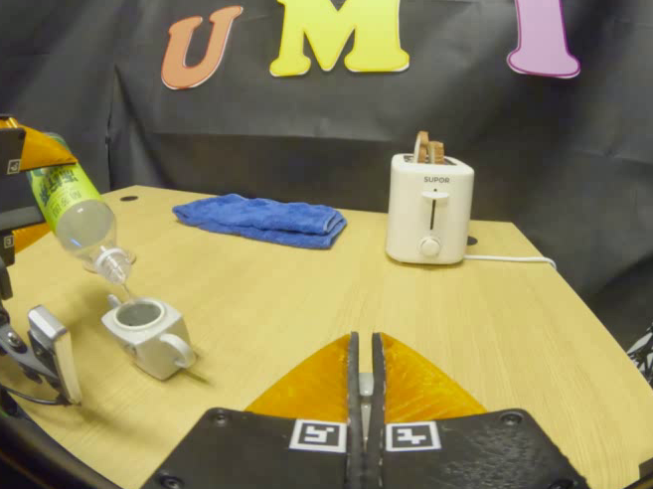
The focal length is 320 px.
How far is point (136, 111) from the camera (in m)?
0.856
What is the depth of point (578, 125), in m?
0.555
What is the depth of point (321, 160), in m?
0.750
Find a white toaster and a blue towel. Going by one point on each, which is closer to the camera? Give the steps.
White toaster: at (431, 186), depth: about 45.0 cm
Blue towel: at (285, 223), depth: about 57.3 cm
Comparison: 45.0 < 57.3
Closer to the camera: white toaster
